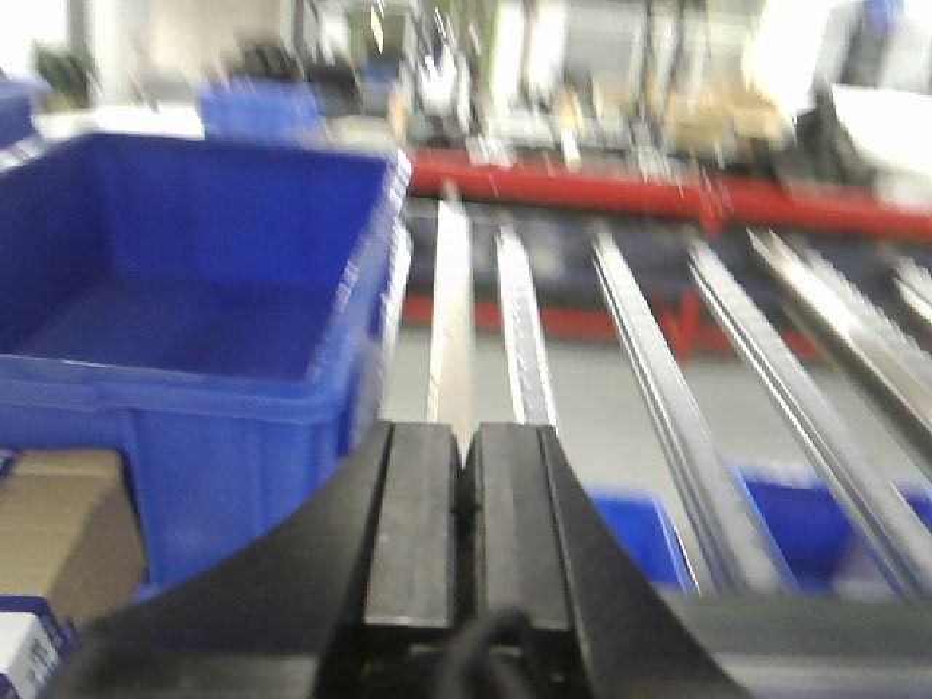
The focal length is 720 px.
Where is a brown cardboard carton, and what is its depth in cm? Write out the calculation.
Pixel: (58, 540)
Edge pixels: (73, 450), (73, 622)
Apparent size = 622 - 450 = 172 px
True size ~ 8.8 cm
Depth = focal length * true size / apparent size = 720 * 8.8 / 172 = 36.8 cm
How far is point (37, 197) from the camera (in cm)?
67.0
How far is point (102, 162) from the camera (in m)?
0.771
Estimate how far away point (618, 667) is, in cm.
6.6
